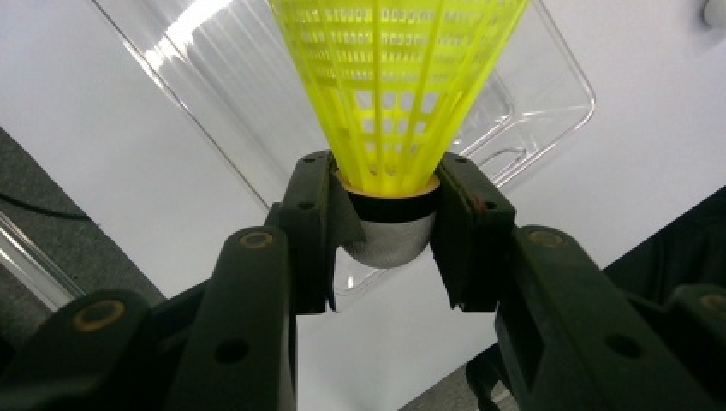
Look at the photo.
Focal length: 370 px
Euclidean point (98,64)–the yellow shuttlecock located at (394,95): 23 cm
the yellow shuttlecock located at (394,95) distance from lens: 8 cm
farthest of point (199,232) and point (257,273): point (199,232)
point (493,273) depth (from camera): 9 cm
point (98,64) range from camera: 22 cm
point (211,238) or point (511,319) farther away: point (211,238)
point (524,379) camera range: 7 cm
